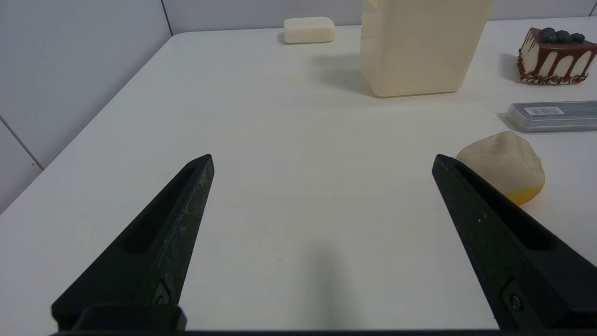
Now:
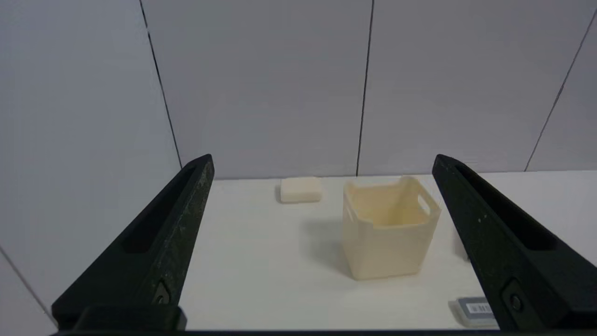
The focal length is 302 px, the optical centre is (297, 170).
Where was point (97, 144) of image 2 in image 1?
out of view
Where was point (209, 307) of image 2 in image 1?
[197, 126]
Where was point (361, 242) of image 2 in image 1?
[388, 33]
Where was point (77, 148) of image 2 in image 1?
out of view
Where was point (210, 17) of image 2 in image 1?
out of view
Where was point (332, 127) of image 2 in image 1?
out of view
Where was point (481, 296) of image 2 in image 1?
[541, 106]
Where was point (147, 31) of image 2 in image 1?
out of view
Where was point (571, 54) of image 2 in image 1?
out of view
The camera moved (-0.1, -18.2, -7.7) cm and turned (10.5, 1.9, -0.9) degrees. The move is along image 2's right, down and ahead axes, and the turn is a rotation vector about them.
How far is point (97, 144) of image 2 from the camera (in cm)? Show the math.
In image 1: out of view, so can't triangulate
Depth ~ 40.7 cm
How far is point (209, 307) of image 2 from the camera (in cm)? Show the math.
In image 1: (197, 126)
Lens distortion: small
With the camera's turn undone = (197, 126) rotated by (-10.5, -1.9, 0.9) degrees = (187, 180)
Parallax in y = 180 - 307 = -127 px
Pixels from centre = 180 - 170 = 10 px
Depth = (focal length * move down - pixels from centre * move ahead) / parallax = (302 * (-18.2) - 10 * (-7.7)) / (-127) = (-5496.4 - (-77)) / (-127) = -5419.4 / (-127) = 42.7 cm
